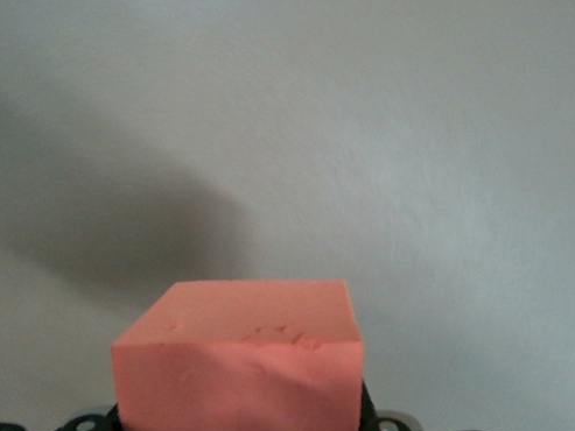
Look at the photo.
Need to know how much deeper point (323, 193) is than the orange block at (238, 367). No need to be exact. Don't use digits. five inches
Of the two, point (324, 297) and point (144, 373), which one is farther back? point (324, 297)
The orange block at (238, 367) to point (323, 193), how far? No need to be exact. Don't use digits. six inches
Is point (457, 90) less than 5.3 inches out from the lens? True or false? false
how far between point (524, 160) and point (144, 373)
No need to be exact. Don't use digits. nine inches
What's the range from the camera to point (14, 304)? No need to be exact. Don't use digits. nine inches
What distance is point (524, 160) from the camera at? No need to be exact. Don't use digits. ten inches
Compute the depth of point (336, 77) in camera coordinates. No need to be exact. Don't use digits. nine inches
